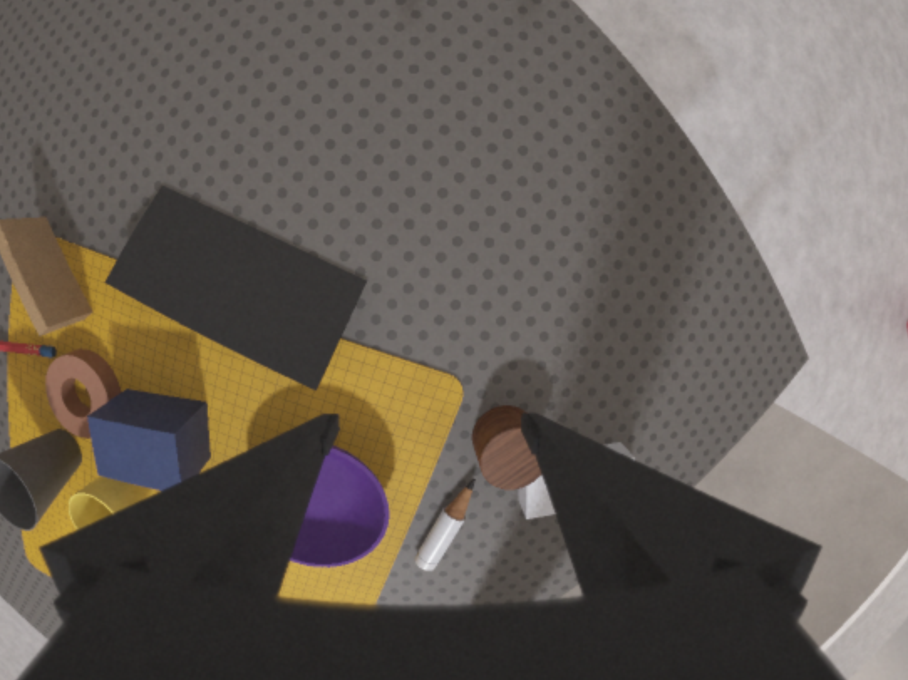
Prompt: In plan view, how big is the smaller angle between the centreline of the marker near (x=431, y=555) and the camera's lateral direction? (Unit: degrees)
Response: 65°.

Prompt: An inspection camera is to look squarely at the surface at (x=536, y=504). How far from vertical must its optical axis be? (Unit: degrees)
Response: 1°.

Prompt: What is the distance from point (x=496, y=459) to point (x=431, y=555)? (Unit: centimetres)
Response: 10.5 cm.

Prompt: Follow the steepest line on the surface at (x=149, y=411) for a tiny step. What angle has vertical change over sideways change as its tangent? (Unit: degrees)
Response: 90°.

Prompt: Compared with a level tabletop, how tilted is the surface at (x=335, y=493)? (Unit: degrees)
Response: 0°.

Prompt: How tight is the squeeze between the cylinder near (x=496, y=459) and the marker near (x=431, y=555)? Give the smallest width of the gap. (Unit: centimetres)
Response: 1.4 cm.

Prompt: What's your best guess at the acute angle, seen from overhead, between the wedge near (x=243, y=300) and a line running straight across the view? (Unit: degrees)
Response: 27°.

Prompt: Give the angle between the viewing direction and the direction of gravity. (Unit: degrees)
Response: 16°.

